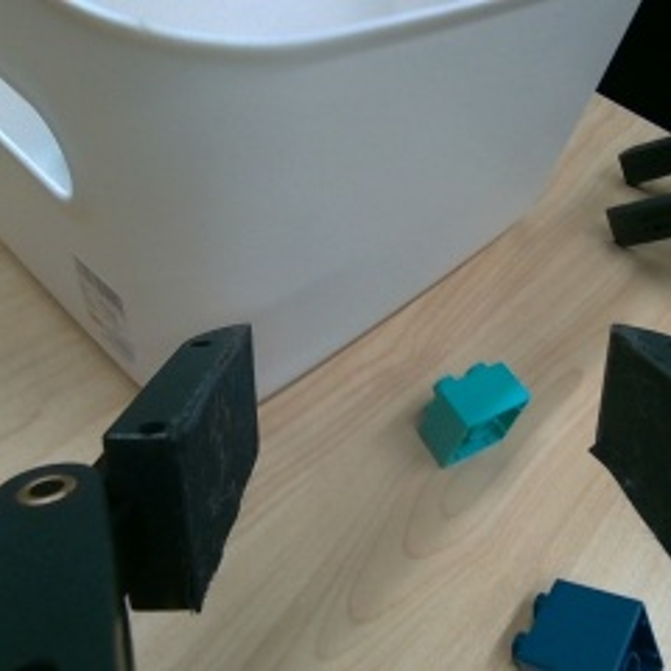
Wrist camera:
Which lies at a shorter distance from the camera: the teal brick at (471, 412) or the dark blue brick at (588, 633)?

dark blue brick

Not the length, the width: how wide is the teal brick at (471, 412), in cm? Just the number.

4.4

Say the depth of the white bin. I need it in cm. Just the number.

14.8

